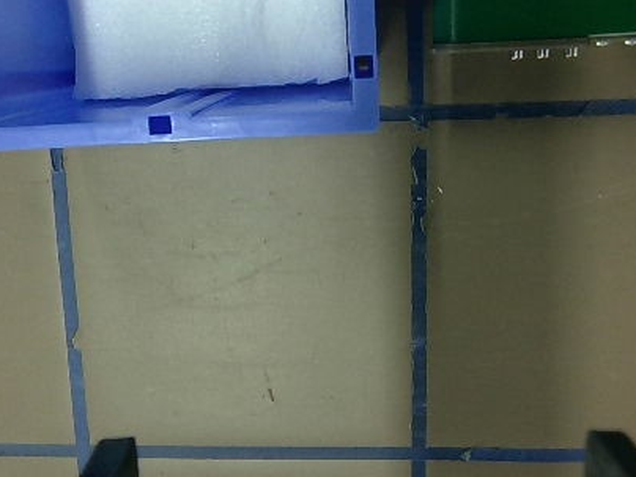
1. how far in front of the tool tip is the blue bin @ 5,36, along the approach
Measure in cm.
23.1
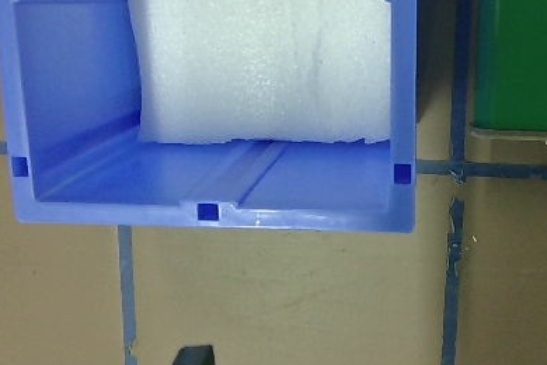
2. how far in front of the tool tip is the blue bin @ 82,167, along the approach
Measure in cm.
20.9
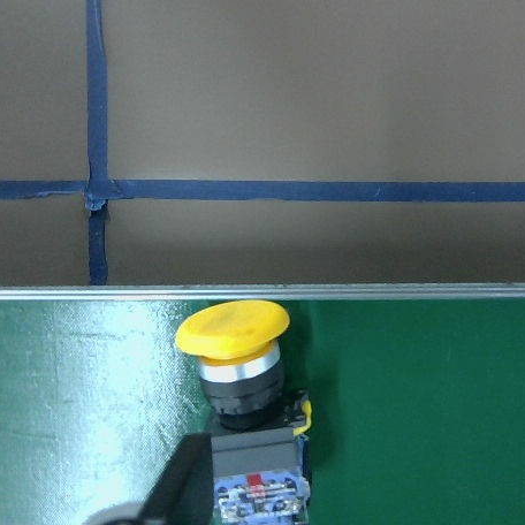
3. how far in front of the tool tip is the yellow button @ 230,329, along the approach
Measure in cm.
3.9
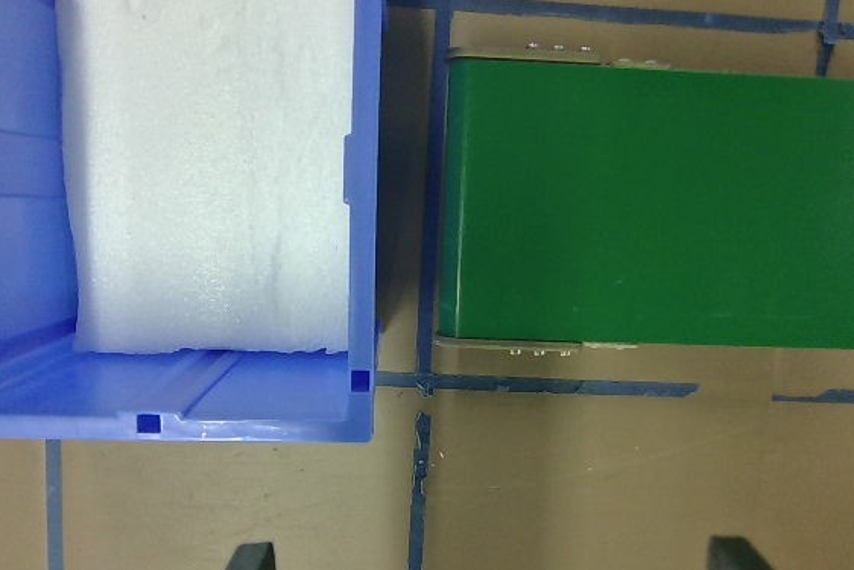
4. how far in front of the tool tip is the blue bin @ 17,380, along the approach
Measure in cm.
20.1
